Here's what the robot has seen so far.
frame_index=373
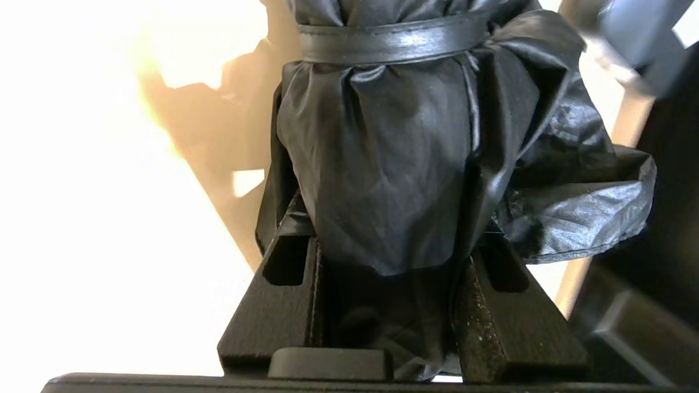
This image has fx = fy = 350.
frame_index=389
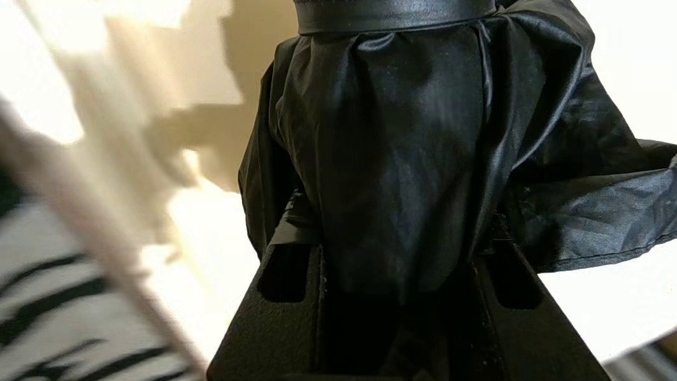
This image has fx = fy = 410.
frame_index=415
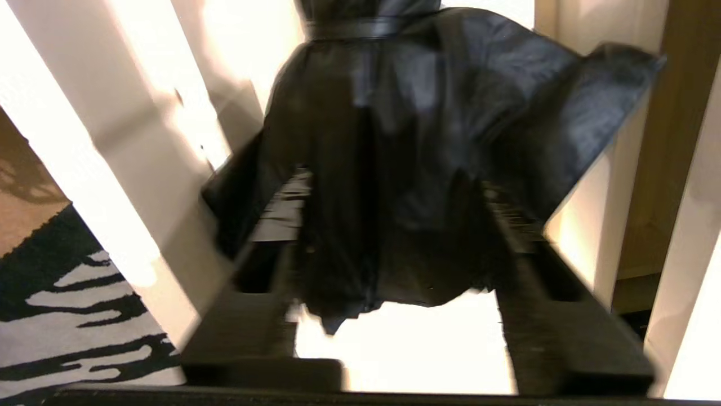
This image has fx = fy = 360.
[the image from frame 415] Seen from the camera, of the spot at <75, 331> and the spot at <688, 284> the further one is the spot at <75, 331>.
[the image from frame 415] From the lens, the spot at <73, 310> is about 68.7 centimetres away.
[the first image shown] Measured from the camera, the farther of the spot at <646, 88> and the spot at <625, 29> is the spot at <646, 88>.
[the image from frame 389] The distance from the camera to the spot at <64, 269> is 65.2 centimetres.
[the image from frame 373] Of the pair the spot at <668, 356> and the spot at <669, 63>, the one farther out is the spot at <668, 356>.
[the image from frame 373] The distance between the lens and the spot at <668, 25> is 16.5 centimetres.
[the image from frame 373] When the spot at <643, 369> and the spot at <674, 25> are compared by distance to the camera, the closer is the spot at <674, 25>.
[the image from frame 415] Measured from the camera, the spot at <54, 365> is 76.8 centimetres away.
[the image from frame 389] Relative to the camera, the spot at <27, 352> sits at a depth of 69.9 centimetres.
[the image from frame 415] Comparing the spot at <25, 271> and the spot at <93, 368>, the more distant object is the spot at <93, 368>.
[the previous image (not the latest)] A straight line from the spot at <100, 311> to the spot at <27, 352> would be 13.8 centimetres long.
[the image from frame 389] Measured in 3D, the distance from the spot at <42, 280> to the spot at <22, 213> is 12.0 centimetres.
